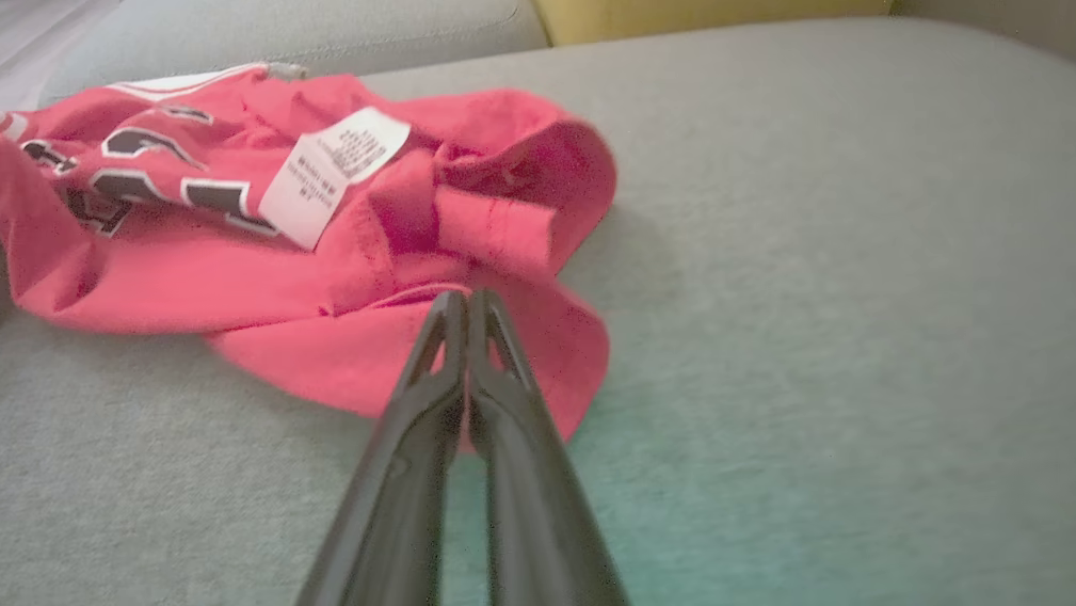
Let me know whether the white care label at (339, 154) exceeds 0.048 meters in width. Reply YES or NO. NO
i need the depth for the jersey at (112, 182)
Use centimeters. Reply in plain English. The camera is separated from the jersey at (112, 182) by 20.4 centimeters.
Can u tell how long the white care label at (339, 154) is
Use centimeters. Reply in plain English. At its longest, the white care label at (339, 154) measures roughly 5.5 centimeters.
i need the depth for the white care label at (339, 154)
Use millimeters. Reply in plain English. Relative to the camera, the white care label at (339, 154) sits at a depth of 180 millimeters.
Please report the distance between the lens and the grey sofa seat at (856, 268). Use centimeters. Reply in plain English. The camera sees the grey sofa seat at (856, 268) at a depth of 18.0 centimeters.
